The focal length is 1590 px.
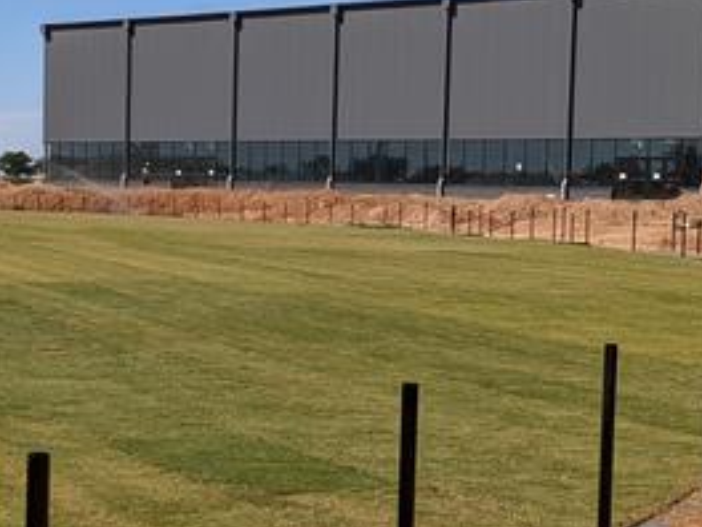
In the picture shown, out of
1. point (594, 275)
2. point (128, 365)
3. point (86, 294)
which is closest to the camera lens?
point (128, 365)

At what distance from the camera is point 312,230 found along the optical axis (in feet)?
201

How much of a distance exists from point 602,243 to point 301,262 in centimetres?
2016

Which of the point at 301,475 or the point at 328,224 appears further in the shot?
the point at 328,224

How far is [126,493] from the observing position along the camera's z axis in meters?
10.4

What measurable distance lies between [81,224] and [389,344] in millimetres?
39547

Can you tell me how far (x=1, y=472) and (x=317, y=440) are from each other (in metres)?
2.83

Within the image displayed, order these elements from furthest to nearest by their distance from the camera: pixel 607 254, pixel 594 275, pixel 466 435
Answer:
pixel 607 254
pixel 594 275
pixel 466 435

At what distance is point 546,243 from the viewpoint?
52.6 metres

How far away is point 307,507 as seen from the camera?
33.6 ft

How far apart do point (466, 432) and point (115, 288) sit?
48.4 ft

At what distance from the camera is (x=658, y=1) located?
7926cm

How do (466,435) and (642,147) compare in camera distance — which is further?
(642,147)

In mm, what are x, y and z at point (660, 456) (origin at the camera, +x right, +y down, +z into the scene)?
(2484, 1545, 12755)

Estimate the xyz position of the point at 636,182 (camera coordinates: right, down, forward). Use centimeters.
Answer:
(1433, -407, 7968)

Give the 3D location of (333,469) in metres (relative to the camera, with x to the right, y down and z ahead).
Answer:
(-0.13, 1.50, 11.58)

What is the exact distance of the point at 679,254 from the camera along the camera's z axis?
46.8m

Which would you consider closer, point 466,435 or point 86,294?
point 466,435

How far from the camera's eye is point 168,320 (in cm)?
2209

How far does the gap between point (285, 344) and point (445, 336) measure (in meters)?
2.68

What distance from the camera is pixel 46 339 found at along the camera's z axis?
19455mm

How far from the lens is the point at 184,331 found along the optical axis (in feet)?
68.2

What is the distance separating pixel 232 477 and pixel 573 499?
236 cm
